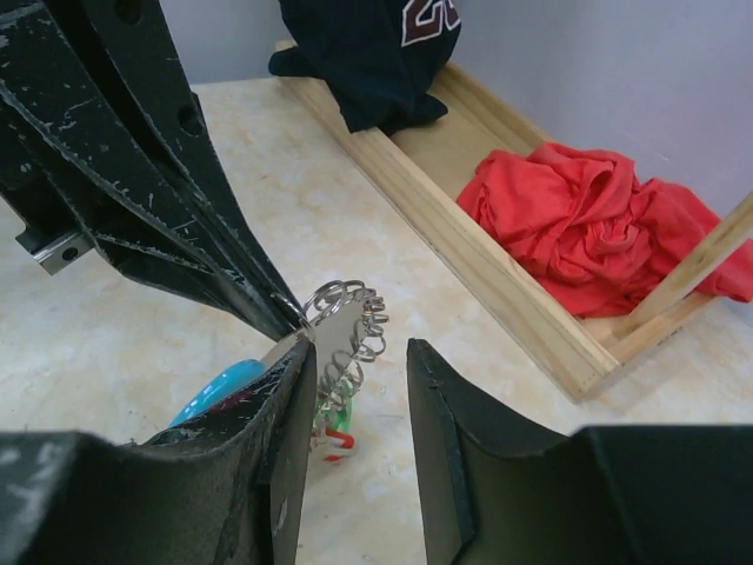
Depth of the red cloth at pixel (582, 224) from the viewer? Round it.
The depth is 17 in.
